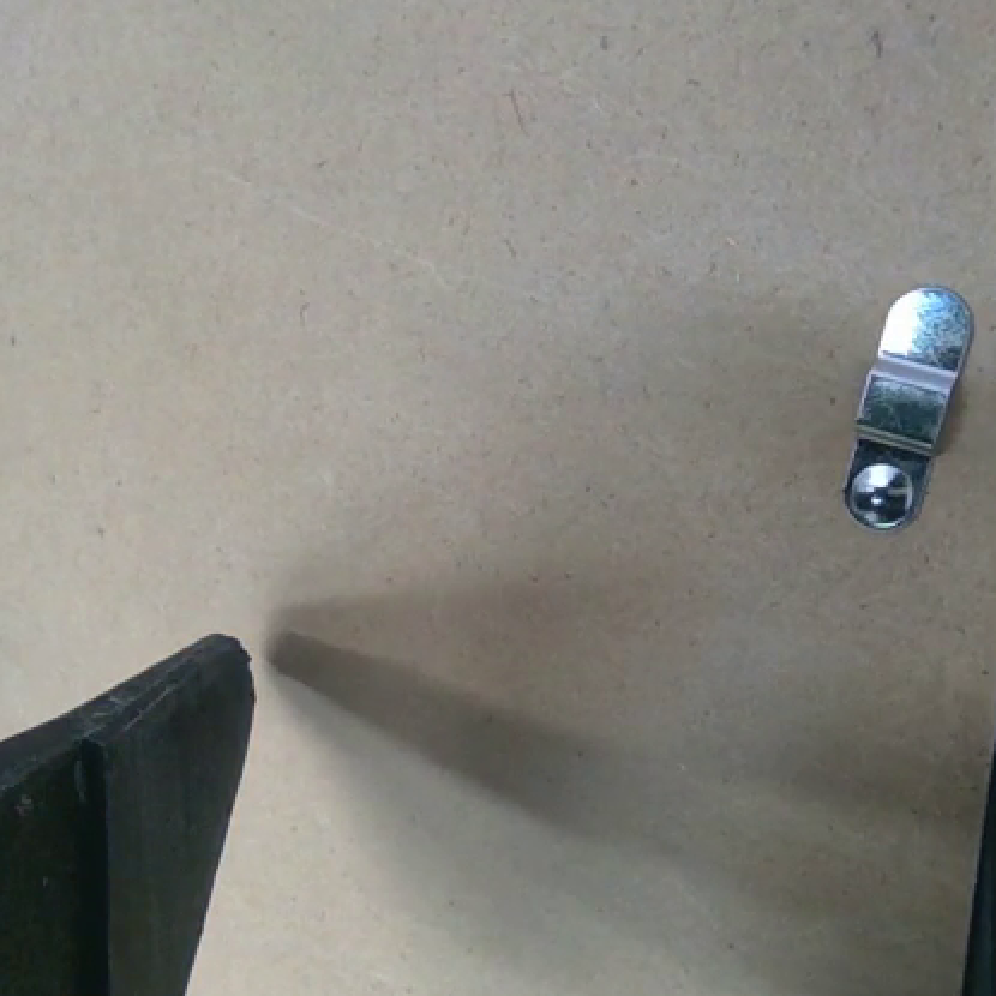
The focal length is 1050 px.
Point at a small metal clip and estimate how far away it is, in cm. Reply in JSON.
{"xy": [925, 339], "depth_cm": 10.3}
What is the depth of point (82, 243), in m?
0.163
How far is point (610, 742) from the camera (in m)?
0.134
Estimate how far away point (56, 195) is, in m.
0.164
